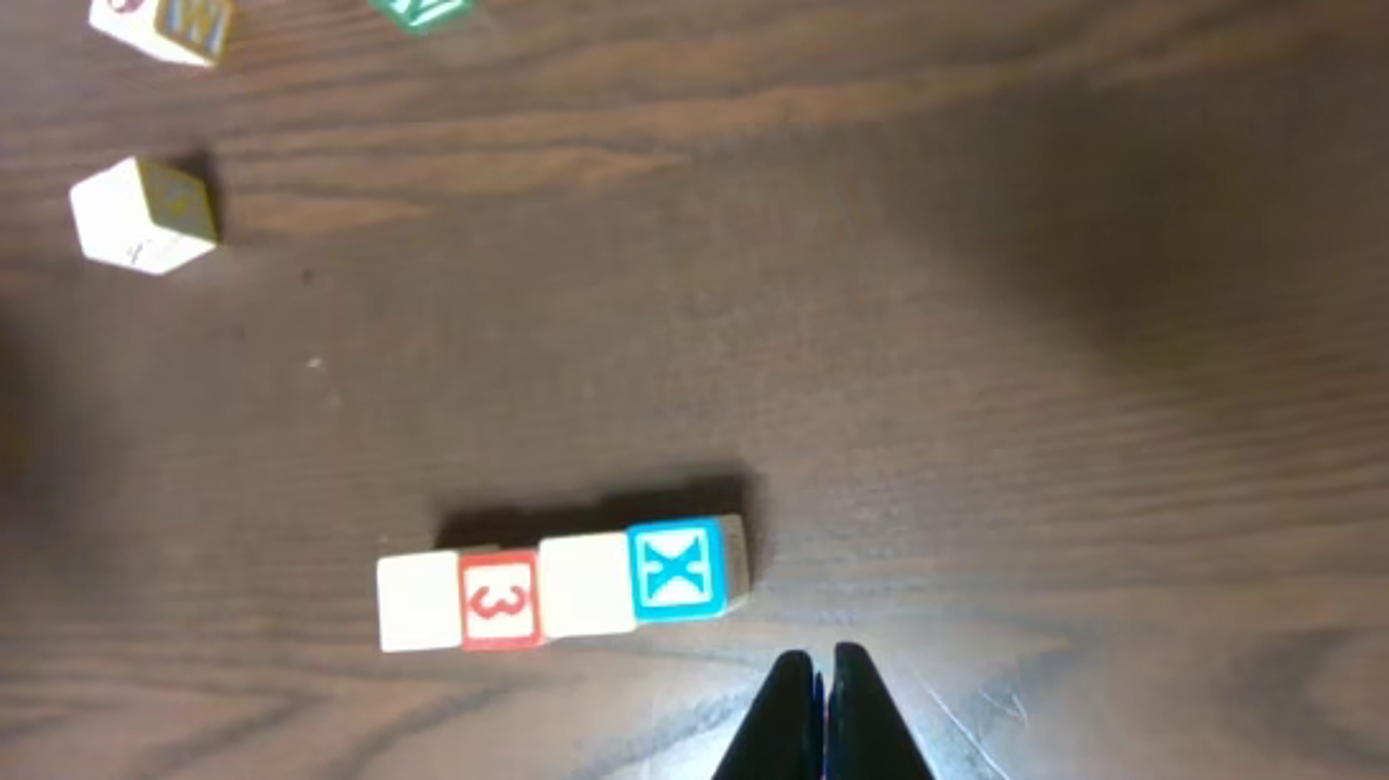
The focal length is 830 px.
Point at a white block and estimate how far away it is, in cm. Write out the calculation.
Position in the image: (421, 625)
Edge pixels: (417, 555), (422, 649)
Size in pixels = sqrt((422 - 417)^2 + (649 - 555)^2) = 94 px
Physical size ≈ 3.1 cm
Depth = focal length * physical size / size in pixels = 830 * 3.1 / 94 = 27.4 cm
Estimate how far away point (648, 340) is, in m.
0.294
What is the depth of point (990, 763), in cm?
26.1
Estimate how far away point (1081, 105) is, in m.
0.271
